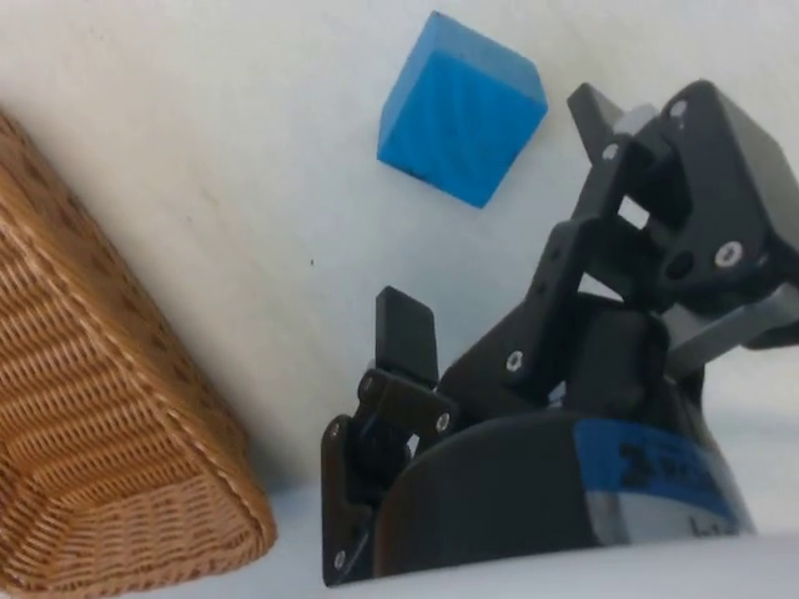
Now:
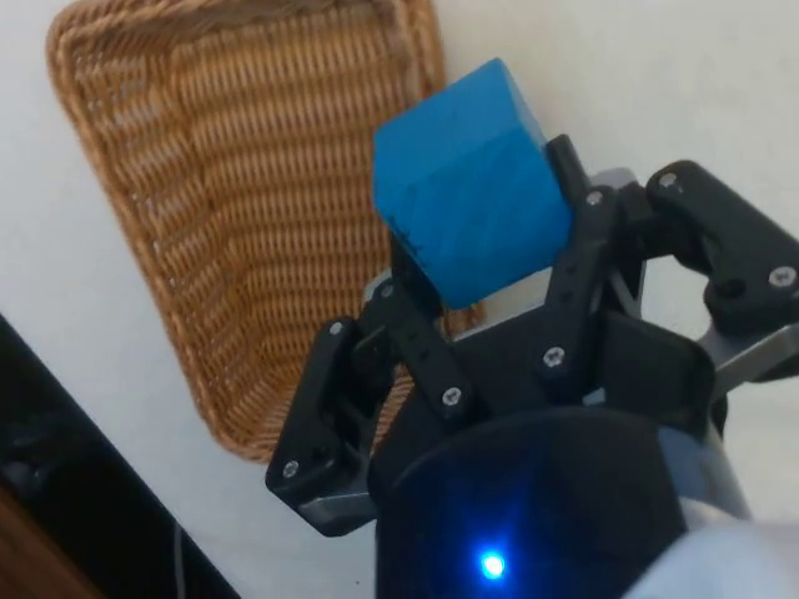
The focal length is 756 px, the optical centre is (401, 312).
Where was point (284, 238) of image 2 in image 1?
[0, 374]
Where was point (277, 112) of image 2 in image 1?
out of view
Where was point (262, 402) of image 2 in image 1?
[53, 539]
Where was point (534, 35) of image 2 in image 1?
[160, 115]
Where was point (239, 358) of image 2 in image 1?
[5, 503]
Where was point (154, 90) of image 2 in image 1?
out of view
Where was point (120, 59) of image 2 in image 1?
out of view
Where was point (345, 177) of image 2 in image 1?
[28, 301]
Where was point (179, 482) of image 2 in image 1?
out of view
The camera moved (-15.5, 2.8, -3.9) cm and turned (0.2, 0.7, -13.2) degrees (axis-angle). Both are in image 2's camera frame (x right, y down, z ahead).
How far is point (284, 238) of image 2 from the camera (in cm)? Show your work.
Same point in image 1: (0, 374)
Lens distortion: small
Without the rotation = (0, 374) rotated by (-0.2, -0.7, 13.2) degrees = (-16, 282)
Disparity in x = -16 - 284 = -300 px
Pixels from centre = -16 - 401 = -417 px
Depth = (focal length · move right - pixels from centre · move ahead) / disparity = (756 · (-15.5) - (-417) · (-3.9)) / (-300) = (-11718 - 1626.3) / (-300) = -13344.3 / (-300) = 44.5 cm
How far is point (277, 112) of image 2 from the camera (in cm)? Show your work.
Same point in image 1: out of view, so can't triangulate
Estimated depth ≈ 40.7 cm
